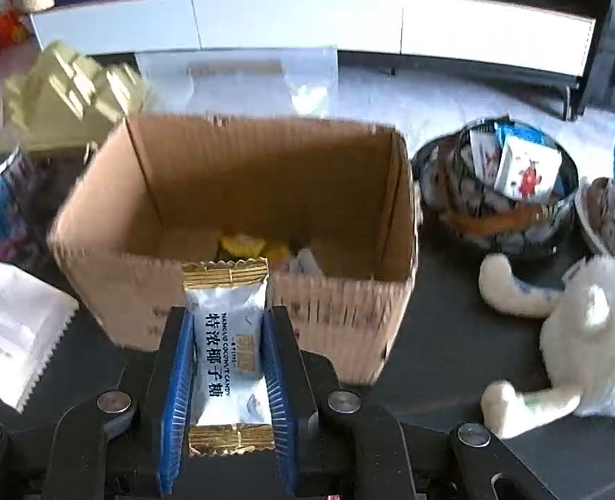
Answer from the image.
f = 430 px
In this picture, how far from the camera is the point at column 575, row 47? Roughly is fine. 111 cm
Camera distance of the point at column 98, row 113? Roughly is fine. 40 cm
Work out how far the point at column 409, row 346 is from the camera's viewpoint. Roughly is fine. 38 cm
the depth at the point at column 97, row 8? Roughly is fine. 115 cm
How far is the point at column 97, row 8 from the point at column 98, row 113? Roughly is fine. 110 cm
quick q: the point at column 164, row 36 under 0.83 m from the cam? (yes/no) no
